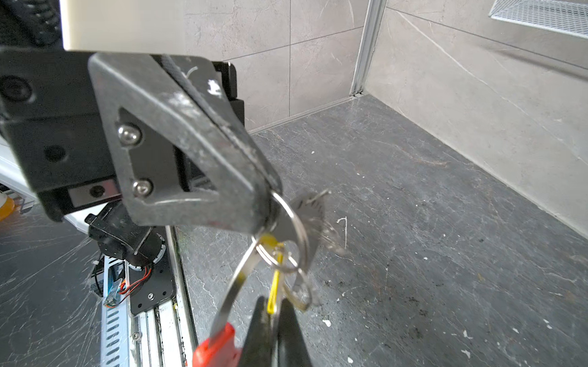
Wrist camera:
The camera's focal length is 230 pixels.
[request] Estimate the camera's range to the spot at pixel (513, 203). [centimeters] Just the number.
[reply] 52.3
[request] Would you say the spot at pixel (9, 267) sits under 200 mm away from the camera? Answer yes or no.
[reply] no
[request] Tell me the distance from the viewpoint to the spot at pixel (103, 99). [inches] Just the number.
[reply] 3.0
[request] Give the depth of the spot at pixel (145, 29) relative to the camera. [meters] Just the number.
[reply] 0.094
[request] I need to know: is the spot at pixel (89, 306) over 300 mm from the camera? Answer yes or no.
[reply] yes
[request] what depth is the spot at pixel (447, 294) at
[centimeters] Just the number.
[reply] 40.2
